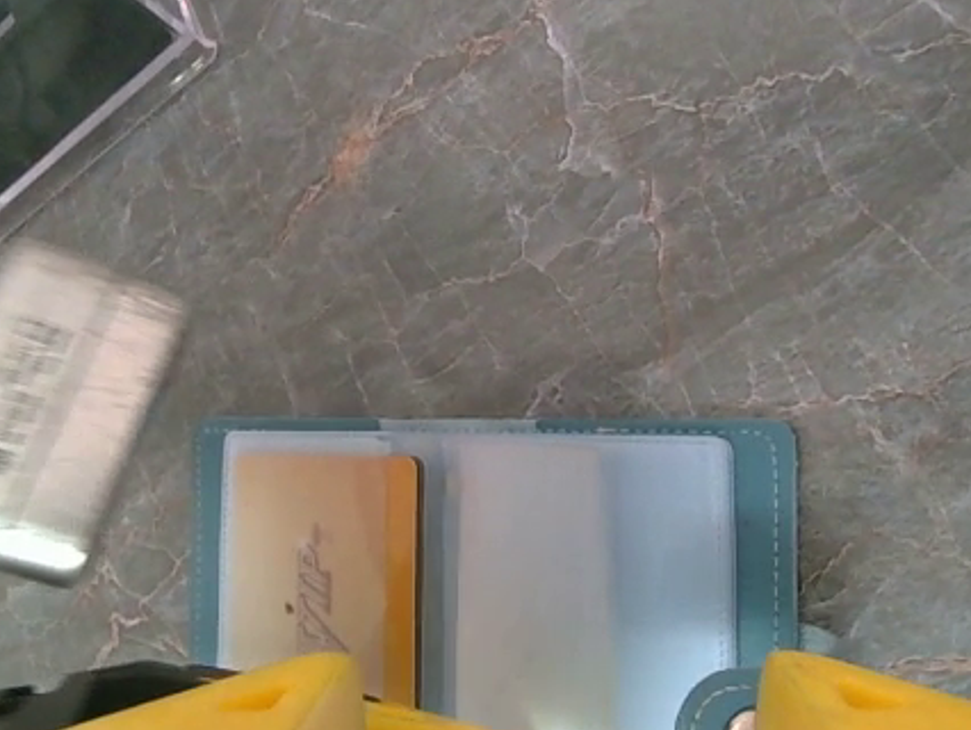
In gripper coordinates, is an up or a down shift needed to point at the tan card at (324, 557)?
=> down
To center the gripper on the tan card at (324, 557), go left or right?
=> left
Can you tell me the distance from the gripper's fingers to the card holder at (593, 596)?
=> 9.9 centimeters
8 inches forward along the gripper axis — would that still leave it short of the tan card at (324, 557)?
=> no
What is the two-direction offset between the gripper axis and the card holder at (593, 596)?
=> 0.8 centimeters to the right, 5.7 centimeters down
